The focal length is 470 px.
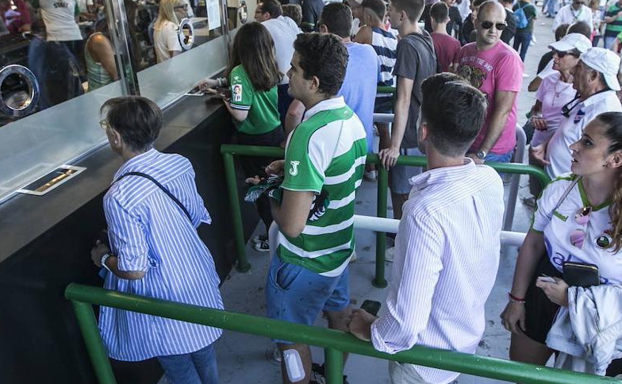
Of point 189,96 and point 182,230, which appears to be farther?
point 189,96

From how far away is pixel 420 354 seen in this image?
1.52 meters

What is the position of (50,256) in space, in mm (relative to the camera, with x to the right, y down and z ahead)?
(-1026, 250, 1978)

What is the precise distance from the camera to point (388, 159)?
117 inches

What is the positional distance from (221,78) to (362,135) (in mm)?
2454

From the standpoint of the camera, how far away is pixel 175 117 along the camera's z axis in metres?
3.34

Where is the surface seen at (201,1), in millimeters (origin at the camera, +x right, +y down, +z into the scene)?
(-1002, -1765, 4329)

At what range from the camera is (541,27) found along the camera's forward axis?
1683 cm

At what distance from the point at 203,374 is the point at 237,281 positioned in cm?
122

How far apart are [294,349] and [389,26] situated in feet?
12.9

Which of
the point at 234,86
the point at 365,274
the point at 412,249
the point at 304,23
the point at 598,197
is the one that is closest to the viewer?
the point at 412,249

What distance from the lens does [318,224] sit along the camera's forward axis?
6.95ft

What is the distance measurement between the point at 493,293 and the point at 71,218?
9.20 feet

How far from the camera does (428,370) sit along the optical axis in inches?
69.8

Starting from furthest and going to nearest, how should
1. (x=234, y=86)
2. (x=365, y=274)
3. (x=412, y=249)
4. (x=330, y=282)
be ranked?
(x=365, y=274) → (x=234, y=86) → (x=330, y=282) → (x=412, y=249)

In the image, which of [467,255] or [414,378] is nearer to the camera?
[467,255]

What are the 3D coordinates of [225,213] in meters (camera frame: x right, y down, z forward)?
(-0.63, 0.15, 3.64)

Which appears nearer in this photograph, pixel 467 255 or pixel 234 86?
pixel 467 255

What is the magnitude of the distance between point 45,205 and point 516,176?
2.92 meters

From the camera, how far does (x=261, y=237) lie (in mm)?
4130

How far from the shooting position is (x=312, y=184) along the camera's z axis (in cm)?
189

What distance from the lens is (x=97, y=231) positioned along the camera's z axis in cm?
224

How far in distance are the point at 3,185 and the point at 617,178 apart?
2663 mm
